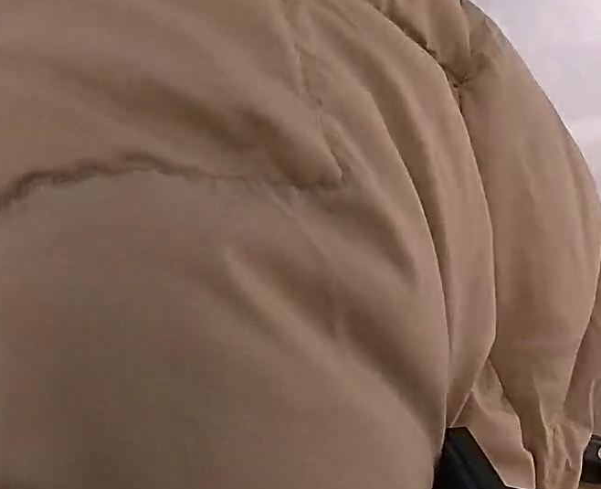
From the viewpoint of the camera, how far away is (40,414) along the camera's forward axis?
0.227 feet

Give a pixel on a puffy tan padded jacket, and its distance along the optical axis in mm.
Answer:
[213, 165], 89 mm

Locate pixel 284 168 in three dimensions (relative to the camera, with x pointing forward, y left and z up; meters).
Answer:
(0.094, 0.003, 0.013)

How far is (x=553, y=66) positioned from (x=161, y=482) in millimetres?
1593

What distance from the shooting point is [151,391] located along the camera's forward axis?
2.84 inches

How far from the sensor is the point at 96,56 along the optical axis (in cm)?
8.6

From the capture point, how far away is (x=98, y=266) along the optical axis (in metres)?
0.076

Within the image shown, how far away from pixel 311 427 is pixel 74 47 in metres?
0.072

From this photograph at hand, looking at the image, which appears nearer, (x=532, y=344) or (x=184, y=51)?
(x=184, y=51)

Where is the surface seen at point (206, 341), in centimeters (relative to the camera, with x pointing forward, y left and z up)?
(7.7, 1.3, -1.3)

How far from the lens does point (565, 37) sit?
1374 millimetres

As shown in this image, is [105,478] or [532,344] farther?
[532,344]

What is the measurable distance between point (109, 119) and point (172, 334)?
0.117 ft

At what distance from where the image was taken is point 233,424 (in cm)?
7.5

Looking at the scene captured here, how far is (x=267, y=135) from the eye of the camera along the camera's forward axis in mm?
93

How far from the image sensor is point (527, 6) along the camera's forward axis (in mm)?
1460

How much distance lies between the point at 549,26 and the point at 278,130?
161.5cm
